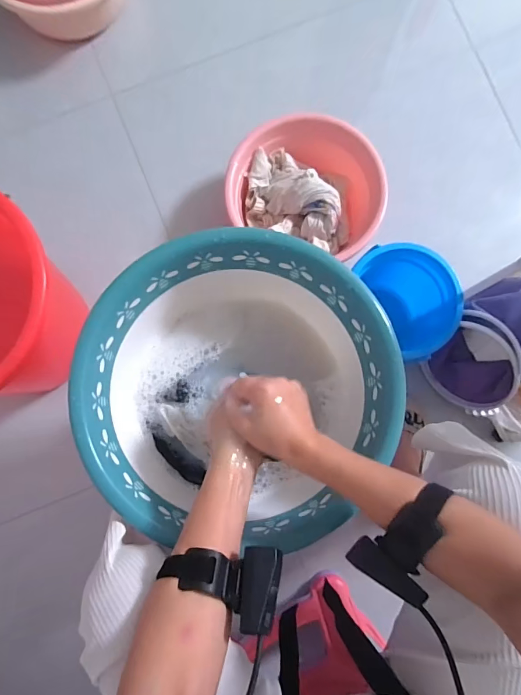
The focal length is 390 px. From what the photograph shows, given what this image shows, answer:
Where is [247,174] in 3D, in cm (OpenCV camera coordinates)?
(-3.1, -34.3, 83.8)

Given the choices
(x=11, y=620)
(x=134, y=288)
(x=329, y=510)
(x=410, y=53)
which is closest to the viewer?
(x=329, y=510)

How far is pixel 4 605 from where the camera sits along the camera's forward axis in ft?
2.434

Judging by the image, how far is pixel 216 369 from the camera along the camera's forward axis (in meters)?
0.534

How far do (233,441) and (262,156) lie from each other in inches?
25.44

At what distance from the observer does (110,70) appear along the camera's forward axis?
3.151 feet

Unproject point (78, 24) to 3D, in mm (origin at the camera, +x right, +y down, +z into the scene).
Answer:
(-417, -721, 953)

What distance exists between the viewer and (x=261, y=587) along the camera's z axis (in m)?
0.312

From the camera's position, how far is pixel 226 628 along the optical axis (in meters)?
0.305

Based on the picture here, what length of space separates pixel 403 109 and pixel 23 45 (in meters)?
0.914

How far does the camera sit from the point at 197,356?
53.7cm

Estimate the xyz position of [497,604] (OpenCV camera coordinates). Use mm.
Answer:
(175, 192, 275)

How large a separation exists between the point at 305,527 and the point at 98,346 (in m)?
0.317

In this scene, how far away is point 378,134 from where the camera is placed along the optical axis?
1128mm

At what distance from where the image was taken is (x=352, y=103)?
44.95 inches

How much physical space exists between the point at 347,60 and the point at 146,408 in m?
1.087

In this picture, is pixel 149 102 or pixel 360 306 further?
pixel 149 102

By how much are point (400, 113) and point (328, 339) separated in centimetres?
83.8

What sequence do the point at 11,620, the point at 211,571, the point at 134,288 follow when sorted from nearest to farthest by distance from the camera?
1. the point at 211,571
2. the point at 134,288
3. the point at 11,620

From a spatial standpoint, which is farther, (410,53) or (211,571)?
(410,53)

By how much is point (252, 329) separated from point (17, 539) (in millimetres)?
715

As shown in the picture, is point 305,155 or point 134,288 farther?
point 305,155

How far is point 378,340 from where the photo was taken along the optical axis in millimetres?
461
